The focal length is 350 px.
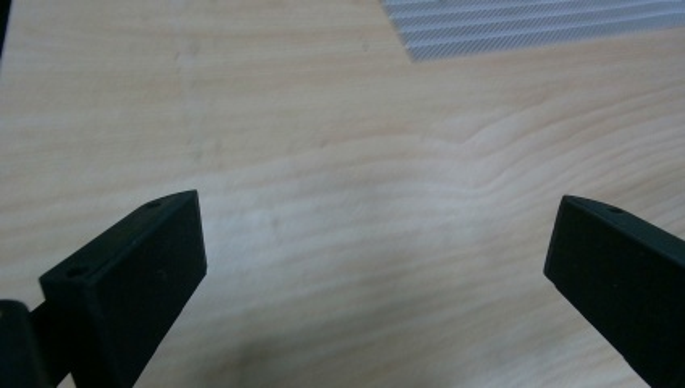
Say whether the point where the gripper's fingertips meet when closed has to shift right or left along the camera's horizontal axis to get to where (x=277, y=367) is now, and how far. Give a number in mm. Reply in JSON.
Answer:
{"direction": "left", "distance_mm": 32}

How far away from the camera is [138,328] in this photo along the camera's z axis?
0.216 feet

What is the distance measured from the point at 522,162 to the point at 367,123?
77mm

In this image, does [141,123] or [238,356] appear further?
[141,123]

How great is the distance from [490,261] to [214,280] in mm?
108

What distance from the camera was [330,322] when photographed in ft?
0.41

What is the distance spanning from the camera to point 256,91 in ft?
0.56

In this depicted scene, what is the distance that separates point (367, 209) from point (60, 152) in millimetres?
131

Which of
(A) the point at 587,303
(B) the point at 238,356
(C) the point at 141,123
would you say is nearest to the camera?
(A) the point at 587,303

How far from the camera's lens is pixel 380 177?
15.6cm

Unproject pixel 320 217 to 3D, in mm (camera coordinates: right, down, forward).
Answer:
(-9, 9, 144)

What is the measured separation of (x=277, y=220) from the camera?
0.14 metres

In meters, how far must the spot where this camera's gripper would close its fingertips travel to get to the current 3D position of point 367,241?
0.03

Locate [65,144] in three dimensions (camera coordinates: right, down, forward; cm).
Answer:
(-11.8, -2.1, 14.8)

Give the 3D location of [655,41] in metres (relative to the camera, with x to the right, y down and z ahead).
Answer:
(0.200, -0.098, 0.223)

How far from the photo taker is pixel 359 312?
0.13 metres

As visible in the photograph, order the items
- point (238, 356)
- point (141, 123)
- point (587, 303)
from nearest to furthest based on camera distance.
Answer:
point (587, 303) → point (238, 356) → point (141, 123)

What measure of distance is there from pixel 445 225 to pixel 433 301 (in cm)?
3.3

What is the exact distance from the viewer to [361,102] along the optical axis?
17.5 cm

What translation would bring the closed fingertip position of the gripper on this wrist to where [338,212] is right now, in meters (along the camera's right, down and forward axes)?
(-0.011, 0.000, 0.033)

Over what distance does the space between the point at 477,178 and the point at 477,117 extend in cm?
3.7

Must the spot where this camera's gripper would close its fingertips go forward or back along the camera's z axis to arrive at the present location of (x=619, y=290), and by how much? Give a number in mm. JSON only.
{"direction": "back", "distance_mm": 41}

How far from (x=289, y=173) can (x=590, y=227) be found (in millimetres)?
109

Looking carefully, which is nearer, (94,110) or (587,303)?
(587,303)

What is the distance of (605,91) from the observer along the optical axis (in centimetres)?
19.7

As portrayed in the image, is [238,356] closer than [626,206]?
Yes

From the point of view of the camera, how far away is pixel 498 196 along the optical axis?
6.19 inches
